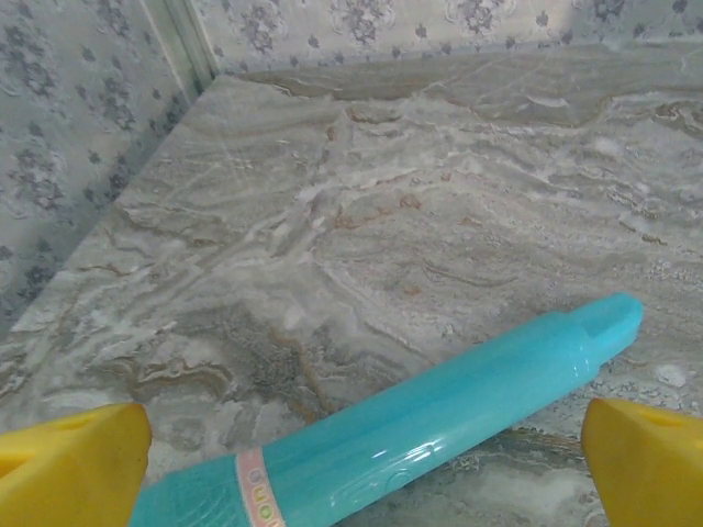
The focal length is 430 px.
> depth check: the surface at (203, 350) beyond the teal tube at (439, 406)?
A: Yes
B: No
A
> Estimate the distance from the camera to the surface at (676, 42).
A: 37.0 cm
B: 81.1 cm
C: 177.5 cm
A
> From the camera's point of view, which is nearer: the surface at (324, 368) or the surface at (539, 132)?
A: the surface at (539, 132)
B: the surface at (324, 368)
B
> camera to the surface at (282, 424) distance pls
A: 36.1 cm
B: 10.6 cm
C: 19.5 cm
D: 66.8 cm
C
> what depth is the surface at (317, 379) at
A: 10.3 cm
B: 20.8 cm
B
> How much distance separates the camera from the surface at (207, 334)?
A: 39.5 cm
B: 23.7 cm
B
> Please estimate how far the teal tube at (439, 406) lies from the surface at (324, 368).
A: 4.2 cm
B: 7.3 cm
B
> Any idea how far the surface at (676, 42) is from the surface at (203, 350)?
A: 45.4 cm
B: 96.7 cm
A
